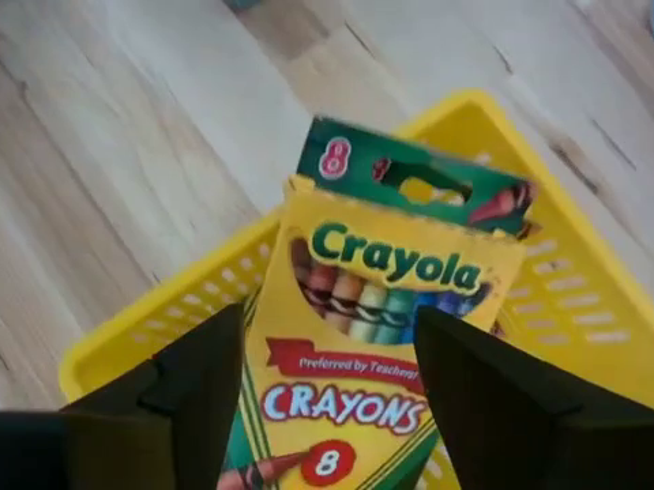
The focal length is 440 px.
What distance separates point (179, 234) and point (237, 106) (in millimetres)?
62

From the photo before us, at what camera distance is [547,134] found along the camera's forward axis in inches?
8.01

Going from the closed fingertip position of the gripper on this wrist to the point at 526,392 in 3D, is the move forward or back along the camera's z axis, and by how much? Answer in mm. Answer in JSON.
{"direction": "back", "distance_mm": 43}

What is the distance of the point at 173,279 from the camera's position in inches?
4.99

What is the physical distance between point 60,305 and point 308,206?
0.13 metres

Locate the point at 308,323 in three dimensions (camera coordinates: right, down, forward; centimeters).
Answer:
(-0.5, 2.1, 11.8)

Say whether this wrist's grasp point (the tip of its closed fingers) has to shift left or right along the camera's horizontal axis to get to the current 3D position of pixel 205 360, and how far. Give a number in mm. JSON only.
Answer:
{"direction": "left", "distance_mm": 21}

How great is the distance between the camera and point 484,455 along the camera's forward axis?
0.08 meters

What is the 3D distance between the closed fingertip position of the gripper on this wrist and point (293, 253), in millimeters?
19

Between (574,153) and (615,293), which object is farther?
(574,153)

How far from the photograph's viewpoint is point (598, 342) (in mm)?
157

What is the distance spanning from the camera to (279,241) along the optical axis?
0.11 metres

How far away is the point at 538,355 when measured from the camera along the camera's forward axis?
0.18 meters

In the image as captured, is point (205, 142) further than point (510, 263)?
Yes

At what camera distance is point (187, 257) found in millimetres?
182

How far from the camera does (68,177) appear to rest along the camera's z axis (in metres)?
0.18

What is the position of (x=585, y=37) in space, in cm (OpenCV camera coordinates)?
(11.7, -9.5, 21.1)

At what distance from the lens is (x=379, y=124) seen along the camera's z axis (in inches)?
7.76

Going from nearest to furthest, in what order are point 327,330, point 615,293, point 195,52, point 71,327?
point 327,330
point 615,293
point 71,327
point 195,52

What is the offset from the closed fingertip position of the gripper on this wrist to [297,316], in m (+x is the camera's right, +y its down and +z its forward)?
(-0.009, 0.000, 0.007)

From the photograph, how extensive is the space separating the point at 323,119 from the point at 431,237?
1.66 inches

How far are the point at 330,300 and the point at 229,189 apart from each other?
0.09m

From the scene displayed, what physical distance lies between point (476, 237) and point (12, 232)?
182 millimetres

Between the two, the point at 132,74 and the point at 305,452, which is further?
the point at 132,74

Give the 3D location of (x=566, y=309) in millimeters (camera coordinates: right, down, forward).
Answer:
(82, 22, 160)

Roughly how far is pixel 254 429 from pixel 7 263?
5.23 inches

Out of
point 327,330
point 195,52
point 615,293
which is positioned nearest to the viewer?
point 327,330
